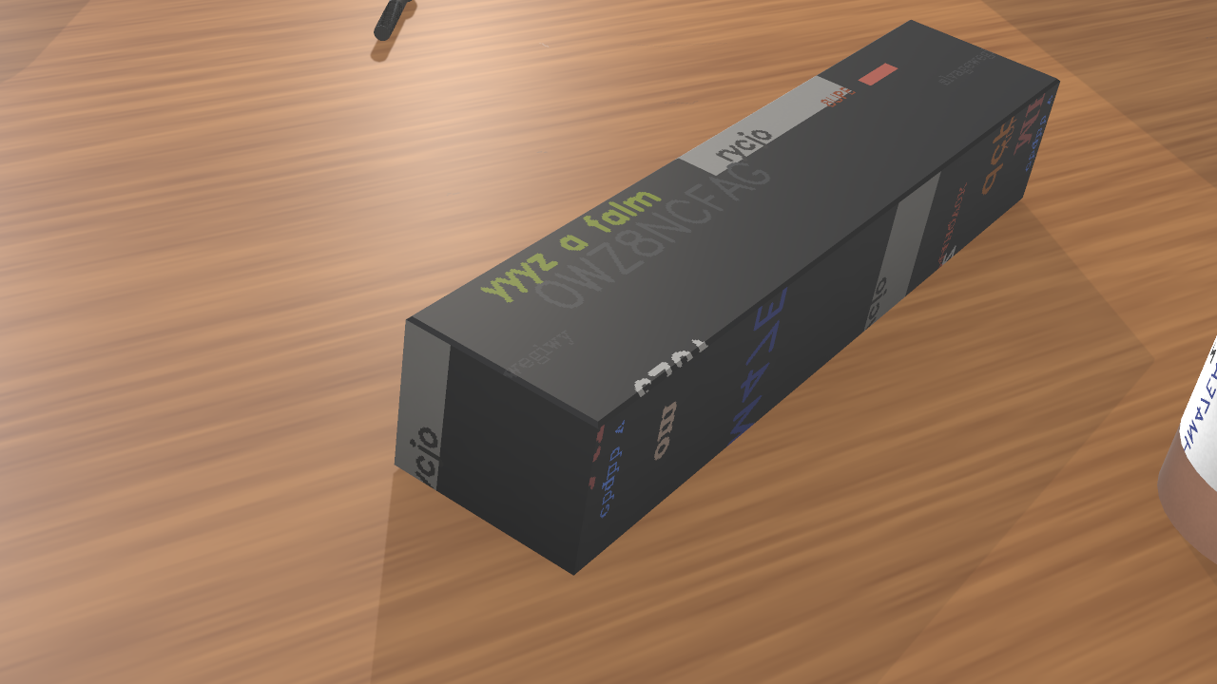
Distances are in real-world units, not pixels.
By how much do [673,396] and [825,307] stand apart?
63 millimetres

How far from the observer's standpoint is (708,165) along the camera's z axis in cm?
37.8

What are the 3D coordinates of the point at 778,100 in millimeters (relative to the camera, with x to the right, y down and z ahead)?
(41, -59, 409)

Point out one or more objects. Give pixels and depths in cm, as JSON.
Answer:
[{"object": "box", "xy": [709, 290], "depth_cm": 33.7}]

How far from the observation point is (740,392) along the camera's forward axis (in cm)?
34.8

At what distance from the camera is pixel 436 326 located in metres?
0.32

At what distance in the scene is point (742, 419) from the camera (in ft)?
1.17

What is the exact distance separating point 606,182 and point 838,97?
6.5cm

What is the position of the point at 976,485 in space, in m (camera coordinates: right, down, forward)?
(0.078, 0.031, 0.358)

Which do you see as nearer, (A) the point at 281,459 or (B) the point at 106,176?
(A) the point at 281,459

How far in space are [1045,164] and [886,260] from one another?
11.5cm

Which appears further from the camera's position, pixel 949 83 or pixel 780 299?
pixel 949 83

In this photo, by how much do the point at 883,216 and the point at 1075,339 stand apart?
0.228ft

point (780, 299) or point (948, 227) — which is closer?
point (780, 299)

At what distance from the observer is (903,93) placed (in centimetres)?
42.1

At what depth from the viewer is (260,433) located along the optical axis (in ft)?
1.12

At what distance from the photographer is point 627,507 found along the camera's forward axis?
32.5 centimetres

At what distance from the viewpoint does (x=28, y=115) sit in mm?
429
